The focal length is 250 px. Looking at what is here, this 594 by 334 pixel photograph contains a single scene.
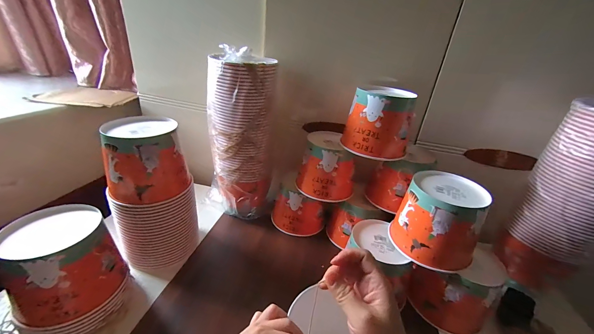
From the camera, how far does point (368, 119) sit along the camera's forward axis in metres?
0.547

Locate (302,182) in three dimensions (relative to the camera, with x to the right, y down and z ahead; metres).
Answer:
(0.015, 0.041, 0.651)

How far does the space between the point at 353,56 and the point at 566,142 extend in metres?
0.639

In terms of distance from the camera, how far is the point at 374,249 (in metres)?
0.517

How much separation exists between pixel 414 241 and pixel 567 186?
0.335 meters

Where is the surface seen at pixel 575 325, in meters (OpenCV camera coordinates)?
(0.641, 0.366, 0.581)

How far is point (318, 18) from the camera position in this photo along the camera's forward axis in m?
0.883

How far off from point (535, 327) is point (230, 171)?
762mm

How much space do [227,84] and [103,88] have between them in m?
0.773

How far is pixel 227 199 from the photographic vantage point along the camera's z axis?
73.4 cm

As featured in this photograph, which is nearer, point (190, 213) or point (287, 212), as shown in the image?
point (190, 213)

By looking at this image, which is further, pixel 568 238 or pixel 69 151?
pixel 69 151

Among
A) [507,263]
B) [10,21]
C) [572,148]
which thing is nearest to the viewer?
[572,148]

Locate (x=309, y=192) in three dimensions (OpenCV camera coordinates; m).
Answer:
(0.032, 0.065, 0.649)

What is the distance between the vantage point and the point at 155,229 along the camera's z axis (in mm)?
538

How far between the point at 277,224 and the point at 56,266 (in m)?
0.471

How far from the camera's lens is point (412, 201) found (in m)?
0.482

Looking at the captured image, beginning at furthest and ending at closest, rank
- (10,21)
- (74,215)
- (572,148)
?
(10,21) > (572,148) > (74,215)

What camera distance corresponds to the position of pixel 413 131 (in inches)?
29.47

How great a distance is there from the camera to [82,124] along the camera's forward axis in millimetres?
793

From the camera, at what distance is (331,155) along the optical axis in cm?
60.1

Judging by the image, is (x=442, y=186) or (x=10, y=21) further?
(x=10, y=21)

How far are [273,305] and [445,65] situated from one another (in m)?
0.840
